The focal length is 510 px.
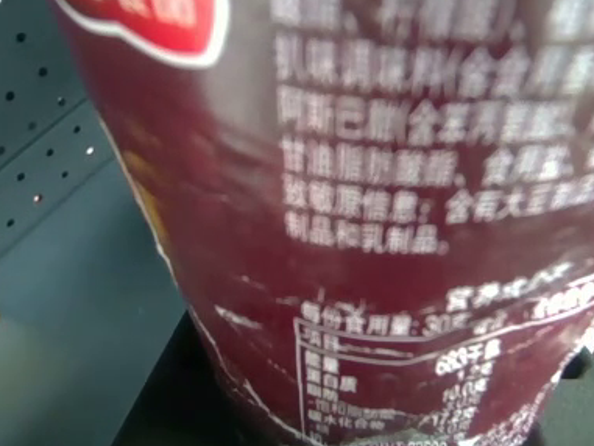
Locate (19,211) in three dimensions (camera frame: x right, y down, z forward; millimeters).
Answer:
(-176, -7, 330)

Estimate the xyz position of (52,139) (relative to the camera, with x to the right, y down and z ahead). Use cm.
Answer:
(-15.6, -5.3, 33.5)

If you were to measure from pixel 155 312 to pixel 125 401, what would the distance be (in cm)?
5.7

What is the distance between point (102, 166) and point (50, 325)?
117 millimetres

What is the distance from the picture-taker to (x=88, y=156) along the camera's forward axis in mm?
360

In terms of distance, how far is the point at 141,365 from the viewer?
312mm

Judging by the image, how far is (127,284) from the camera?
33.6cm

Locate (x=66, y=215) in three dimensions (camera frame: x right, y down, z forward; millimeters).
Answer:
(-154, -4, 347)

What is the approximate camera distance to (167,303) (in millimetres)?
335

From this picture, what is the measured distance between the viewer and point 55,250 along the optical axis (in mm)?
337

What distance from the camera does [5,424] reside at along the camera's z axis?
11.27 inches

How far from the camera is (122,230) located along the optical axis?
1.157 feet

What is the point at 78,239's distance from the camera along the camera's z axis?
0.343 metres

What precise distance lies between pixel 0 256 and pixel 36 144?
0.244 feet

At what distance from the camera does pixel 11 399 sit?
293 millimetres
